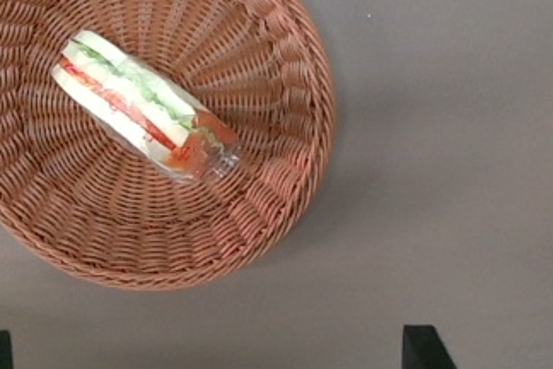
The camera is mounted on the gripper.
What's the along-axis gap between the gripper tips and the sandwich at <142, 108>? Still 29.7 cm.
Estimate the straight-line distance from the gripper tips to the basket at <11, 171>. It's 42.3 cm.
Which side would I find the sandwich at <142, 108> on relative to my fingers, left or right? Left, that's it.
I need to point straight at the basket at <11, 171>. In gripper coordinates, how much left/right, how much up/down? It's 18.4 cm left and 7.3 cm down in the gripper's frame.
